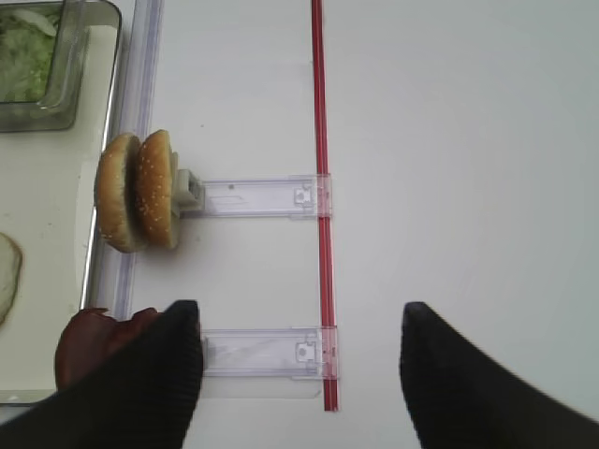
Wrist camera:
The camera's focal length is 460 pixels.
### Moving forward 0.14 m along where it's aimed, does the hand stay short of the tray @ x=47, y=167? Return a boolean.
True

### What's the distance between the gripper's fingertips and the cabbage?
0.446 m.

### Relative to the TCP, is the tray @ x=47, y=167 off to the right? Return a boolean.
False

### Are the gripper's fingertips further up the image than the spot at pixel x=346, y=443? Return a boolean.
True.

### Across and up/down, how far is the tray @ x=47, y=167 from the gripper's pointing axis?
0.224 m to the left, 0.041 m down.

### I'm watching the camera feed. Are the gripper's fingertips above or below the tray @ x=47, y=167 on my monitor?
Below.

